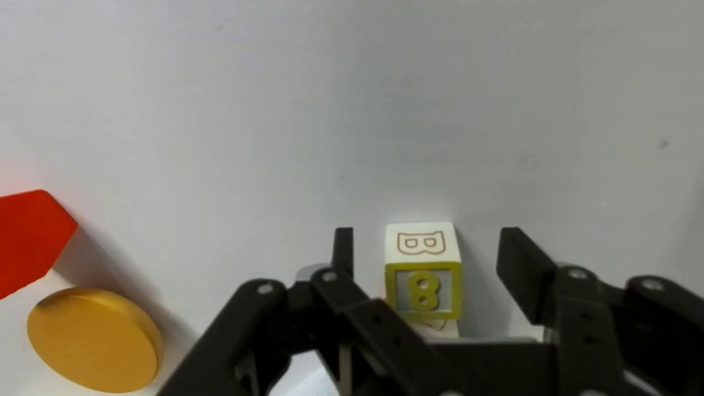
Query: please estimate depth for point x=194, y=70
Reply in plain English.
Result: It's 161 millimeters away.
Query: how far is point x=343, y=86 from point x=224, y=56 in real life
Reply in plain English.
Result: That's roughly 48 millimeters.
Query: For the log: distance between point x=58, y=315 and point x=551, y=109? Reply in plain English.
Result: About 252 millimeters.
